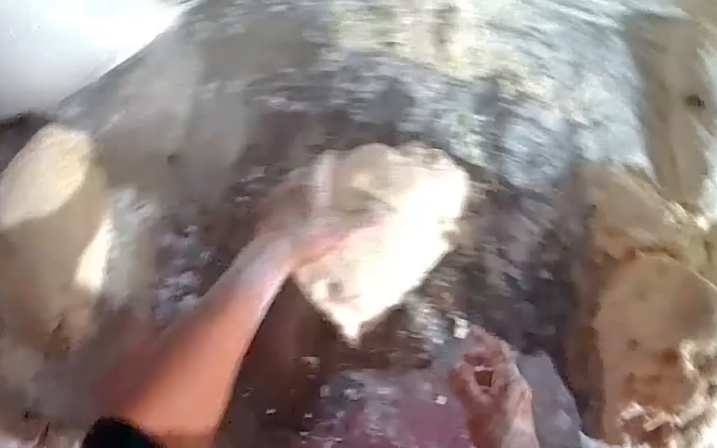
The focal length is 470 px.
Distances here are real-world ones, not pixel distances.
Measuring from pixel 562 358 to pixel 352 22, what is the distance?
53.5 centimetres

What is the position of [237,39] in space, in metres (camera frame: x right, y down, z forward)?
(-0.172, -0.269, 0.631)

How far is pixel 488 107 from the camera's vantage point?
1.964 ft

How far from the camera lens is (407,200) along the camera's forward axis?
485 millimetres

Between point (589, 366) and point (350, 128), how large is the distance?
1.461 ft

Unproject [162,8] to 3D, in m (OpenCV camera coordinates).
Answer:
(-0.300, -0.341, 0.631)

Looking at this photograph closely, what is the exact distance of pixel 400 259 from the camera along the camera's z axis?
500 millimetres

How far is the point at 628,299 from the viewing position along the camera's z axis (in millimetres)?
481

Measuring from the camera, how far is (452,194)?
511 millimetres

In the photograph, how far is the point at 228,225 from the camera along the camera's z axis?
1.950ft

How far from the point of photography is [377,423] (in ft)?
1.807

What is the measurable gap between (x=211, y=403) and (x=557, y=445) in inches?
17.23

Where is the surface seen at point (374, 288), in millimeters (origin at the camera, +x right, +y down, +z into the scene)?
(17, 69, 496)

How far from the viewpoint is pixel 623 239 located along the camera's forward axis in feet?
1.700

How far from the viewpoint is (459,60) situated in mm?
607
